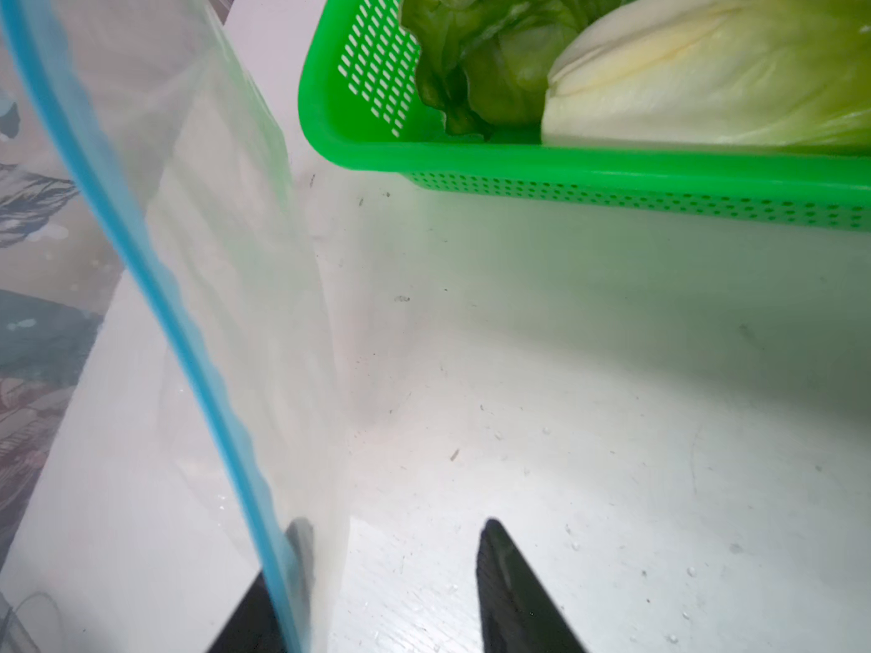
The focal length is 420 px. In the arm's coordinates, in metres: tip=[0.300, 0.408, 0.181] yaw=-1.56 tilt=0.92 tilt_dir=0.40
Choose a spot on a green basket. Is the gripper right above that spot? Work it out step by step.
Green basket: at (369, 123)
Spot straight below the gripper: (525, 503)
Offset right in the image ≈ -0.075 m
Offset up in the image ≈ 0.233 m
Image right, in the arm's axes = (cos(yaw), sin(yaw)) = (cos(-1.56), sin(-1.56)) = (0.011, -1.000)
Image up, in the arm's axes = (-sin(yaw), cos(yaw)) = (1.000, 0.011)
Move = offset right × image right + offset up × image up = -0.075 × (0.011, -1.000) + 0.233 × (1.000, 0.011) = (0.232, 0.078) m
Goal = tip + move = (0.300, 0.408) + (0.232, 0.078) = (0.532, 0.486) m
Distance to move = √(0.232² + 0.078²) = 0.245 m
Lined up (within 0.02 m)? 0.245 ≥ 0.02, so no
